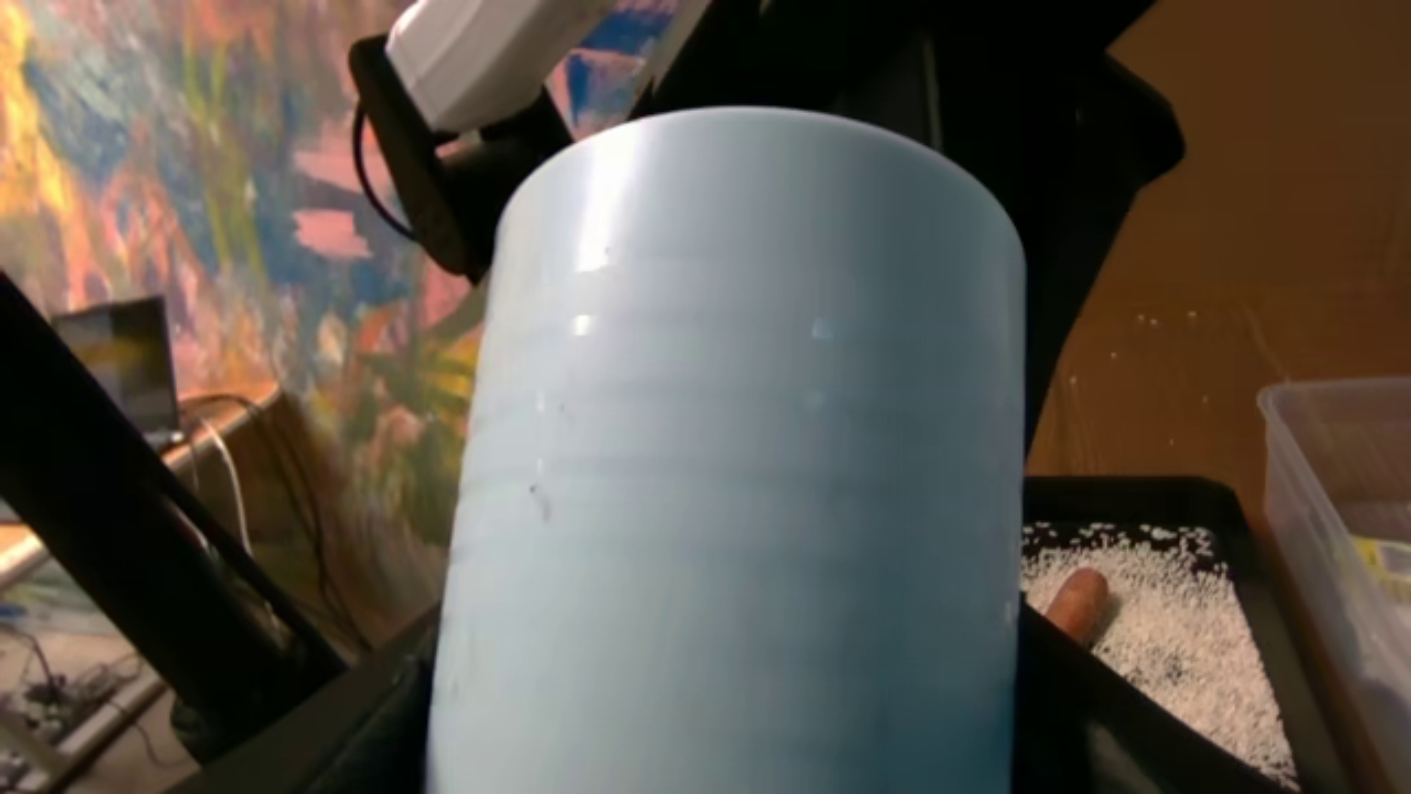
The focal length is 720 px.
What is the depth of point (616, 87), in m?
0.904
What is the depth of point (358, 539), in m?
1.544
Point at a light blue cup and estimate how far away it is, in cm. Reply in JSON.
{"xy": [733, 592], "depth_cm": 6.2}
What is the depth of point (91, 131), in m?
1.175
